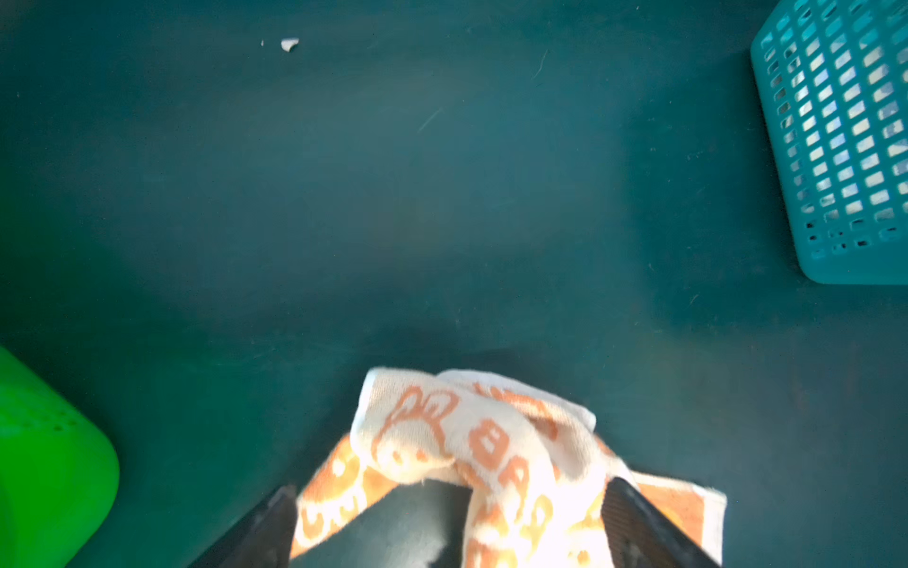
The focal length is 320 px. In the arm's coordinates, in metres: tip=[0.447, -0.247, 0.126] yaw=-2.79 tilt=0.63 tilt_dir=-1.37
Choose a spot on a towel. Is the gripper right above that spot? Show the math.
Towel: pixel (472, 443)
Where the gripper would land: (434, 438)
Gap right in the picture ~ 0.016 m
Gap up in the picture ~ 0.000 m
Picture right, in the arm's axes = (cos(yaw), sin(yaw)) = (cos(-2.79), sin(-2.79)) = (-0.939, -0.344)
Picture up, in the arm's axes = (-sin(yaw), cos(yaw)) = (0.344, -0.939)
Move = gap right * picture right + gap up * picture up = 0.016 * (-0.939, -0.344) + 0.000 * (0.344, -0.939) = (-0.015, -0.006) m
Goal = tip + move = (0.447, -0.247) + (-0.015, -0.006) = (0.432, -0.253) m
Length of the move = sqrt((-0.015)**2 + (-0.006)**2) = 0.016 m
Lined up (within 0.02 m)? 0.016 < 0.02, so yes
